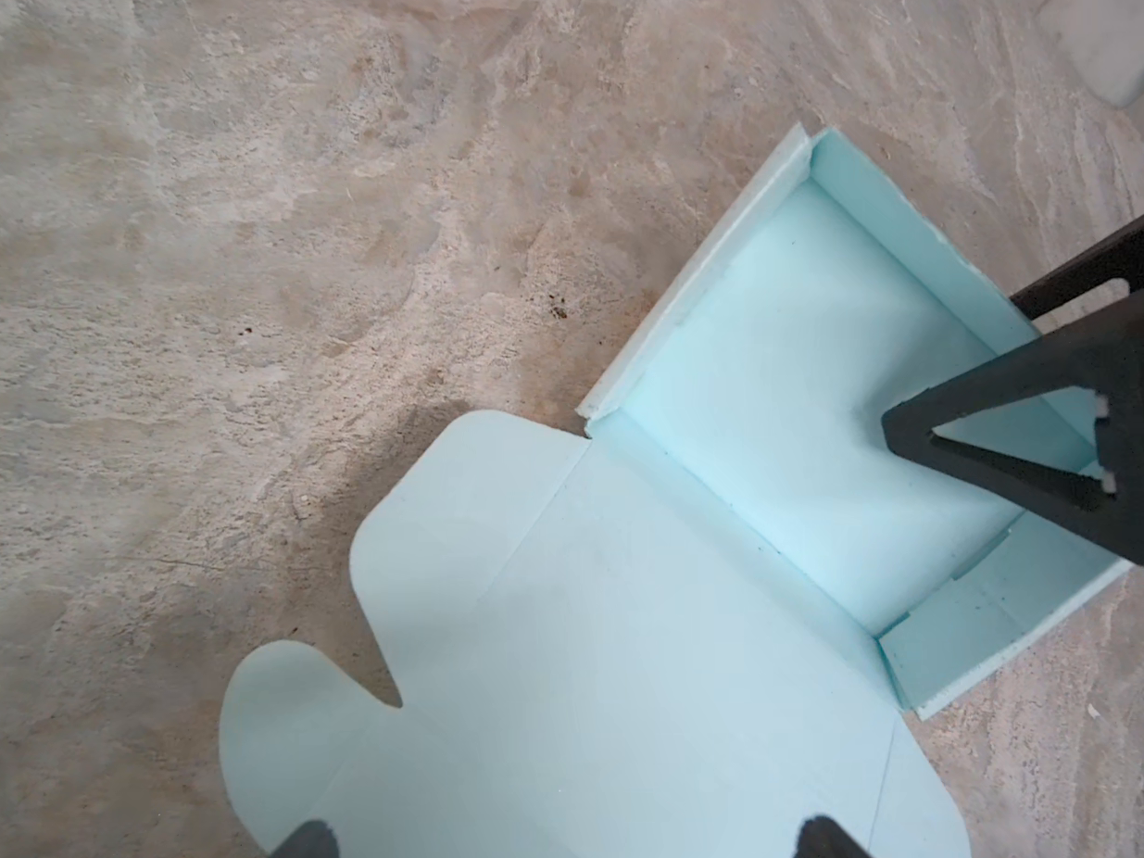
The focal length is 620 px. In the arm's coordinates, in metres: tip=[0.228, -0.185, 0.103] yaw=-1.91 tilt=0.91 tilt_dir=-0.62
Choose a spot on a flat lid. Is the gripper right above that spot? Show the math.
Flat lid: at (622, 675)
Going straight down, the gripper lands at: (443, 818)
Gap right in the picture ≈ 0.051 m
Gap up in the picture ≈ 0.037 m
Picture right, in the arm's axes = (cos(yaw), sin(yaw)) = (cos(-1.91), sin(-1.91)) = (-0.333, -0.943)
Picture up, in the arm's axes = (-sin(yaw), cos(yaw)) = (0.943, -0.333)
Move = gap right · picture right + gap up · picture up = 0.051 · (-0.333, -0.943) + 0.037 · (0.943, -0.333) = (0.018, -0.060) m
New position = tip + move = (0.228, -0.185) + (0.018, -0.060) = (0.246, -0.245) m
Length of the move = √(0.018² + (-0.060)²) = 0.063 m
Lined up (within 0.02 m)? 0.063 ≥ 0.02, so no
